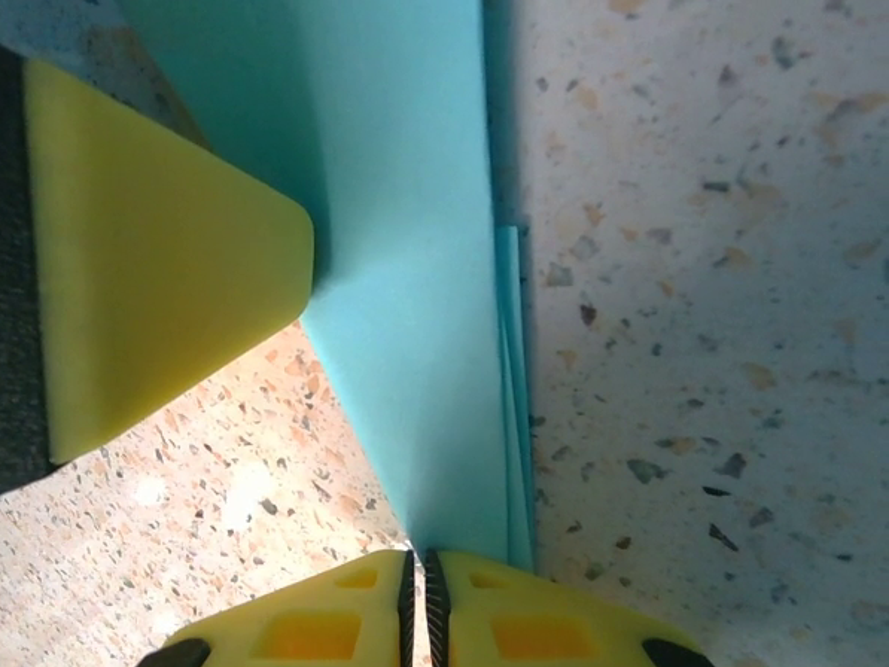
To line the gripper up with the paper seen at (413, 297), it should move 0.2 centimetres to the left and 4.6 centimetres up.
